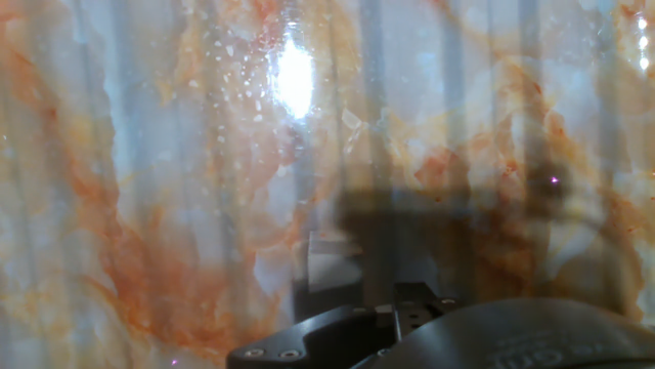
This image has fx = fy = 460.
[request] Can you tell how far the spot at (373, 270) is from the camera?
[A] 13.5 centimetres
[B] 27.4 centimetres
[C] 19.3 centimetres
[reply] B
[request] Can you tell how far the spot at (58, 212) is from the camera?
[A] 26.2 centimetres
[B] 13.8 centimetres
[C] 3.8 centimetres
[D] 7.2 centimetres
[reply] A
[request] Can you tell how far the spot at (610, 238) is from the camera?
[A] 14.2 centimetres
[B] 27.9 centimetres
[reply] B
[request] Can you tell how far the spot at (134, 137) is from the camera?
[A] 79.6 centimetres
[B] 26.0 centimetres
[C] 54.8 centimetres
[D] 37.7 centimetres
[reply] B
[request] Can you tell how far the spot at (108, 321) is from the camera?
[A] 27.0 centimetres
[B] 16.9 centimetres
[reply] A
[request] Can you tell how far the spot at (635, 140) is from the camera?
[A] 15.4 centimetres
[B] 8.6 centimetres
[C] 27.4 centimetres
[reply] C
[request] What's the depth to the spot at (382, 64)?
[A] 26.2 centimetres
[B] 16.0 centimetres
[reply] A
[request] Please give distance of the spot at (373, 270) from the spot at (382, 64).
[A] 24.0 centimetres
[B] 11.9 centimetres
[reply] B
